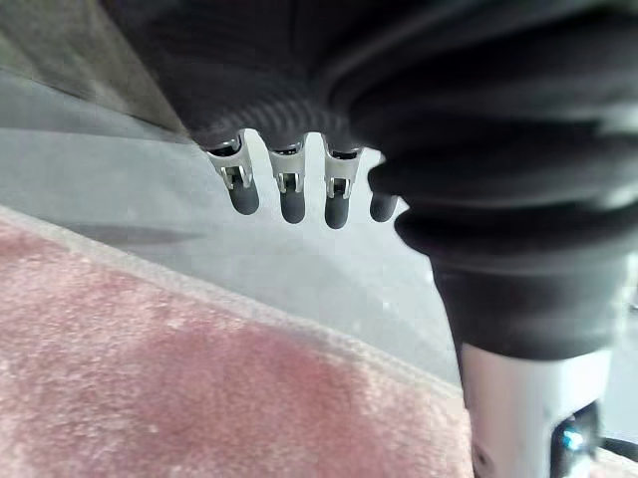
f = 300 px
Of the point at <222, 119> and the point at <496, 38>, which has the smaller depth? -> the point at <496, 38>
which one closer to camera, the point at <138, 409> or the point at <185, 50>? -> the point at <185, 50>
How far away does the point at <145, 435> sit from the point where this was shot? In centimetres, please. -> 10.4 centimeters
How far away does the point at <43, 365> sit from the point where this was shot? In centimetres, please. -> 10.8 centimeters
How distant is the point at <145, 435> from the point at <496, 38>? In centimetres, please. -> 14.1 centimeters
